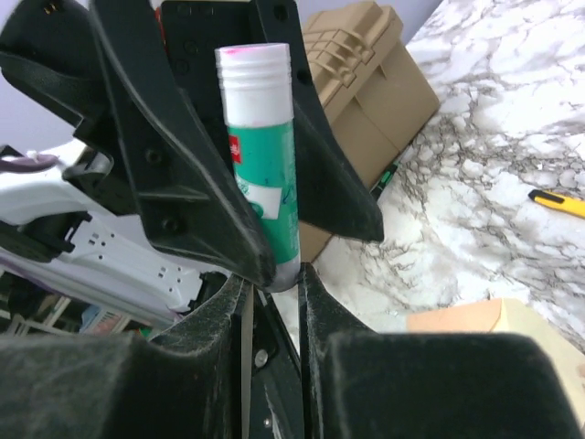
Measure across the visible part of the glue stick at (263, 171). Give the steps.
True size ≈ 7.7 cm
Opposite edges: (251, 45), (276, 291)
Size in pixels = √((276 − 251)² + (291 − 45)²) = 247 px
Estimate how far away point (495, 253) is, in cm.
40.1
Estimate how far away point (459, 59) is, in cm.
62.3
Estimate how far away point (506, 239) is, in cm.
40.0
